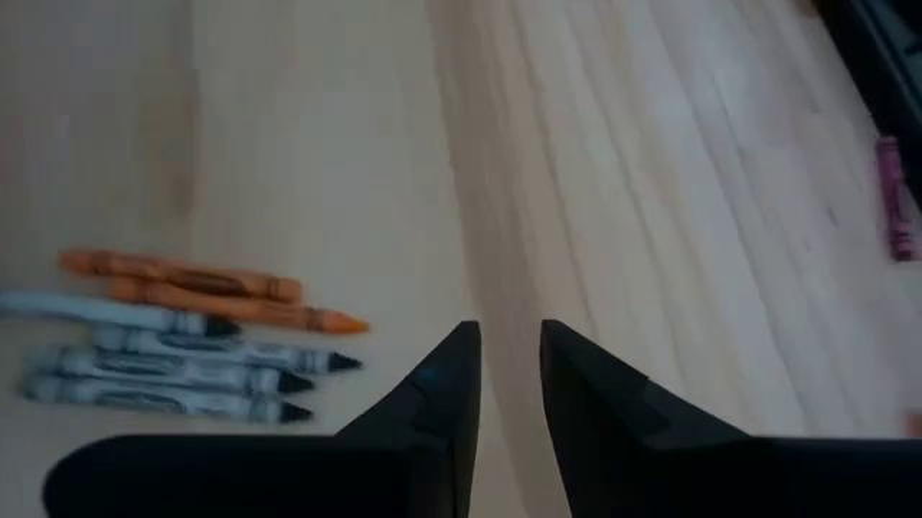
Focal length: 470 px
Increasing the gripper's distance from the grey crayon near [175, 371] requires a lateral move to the right.
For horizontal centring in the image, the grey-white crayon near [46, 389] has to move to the right.
